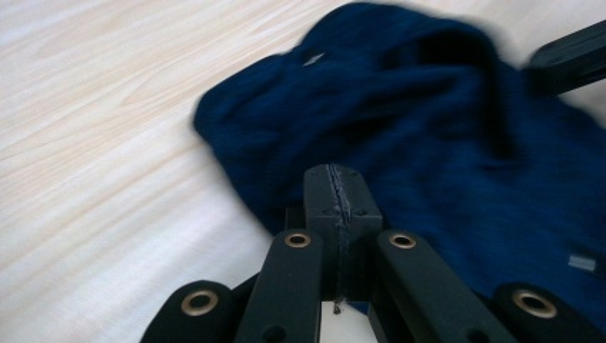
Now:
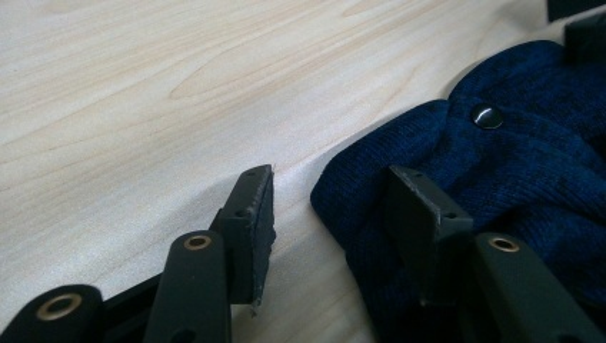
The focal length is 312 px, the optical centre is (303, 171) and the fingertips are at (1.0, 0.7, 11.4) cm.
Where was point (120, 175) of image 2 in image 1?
[87, 157]
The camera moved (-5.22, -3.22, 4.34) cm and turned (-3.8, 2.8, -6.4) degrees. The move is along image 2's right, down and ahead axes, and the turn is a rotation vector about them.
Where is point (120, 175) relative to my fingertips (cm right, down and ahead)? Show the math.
Match in image 1: (87, 157)
Lens distortion: small
Without the rotation = (87, 157) rotated by (3.8, -2.8, 6.4) degrees = (66, 109)
Disparity in y = 109 - 175 = -66 px
Pixels from centre = 109 - 171 = -62 px
Depth = (focal length × move down - pixels from centre × move ahead) / disparity = (312 × (-3.22) - (-62) × 4.34) / (-66) = (-1004.64 - (-269.08)) / (-66) = -735.56 / (-66) = 11.1 cm
Right of the camera = (x - centre x) × depth / focal length = (120 - 303) × 11.1 / 312 = -6.5 cm
Down from the camera = (y - centre y) × depth / focal length = (175 - 171) × 11.1 / 312 = 0.1 cm
From the fingertips = (right, down, depth) - fingertips = (-6.5, 0.1, 11.1) - (1.0, 0.7, 11.4) = (-7.5, -0.6, -0.3) cm
Is that point where the fingertips would close? no
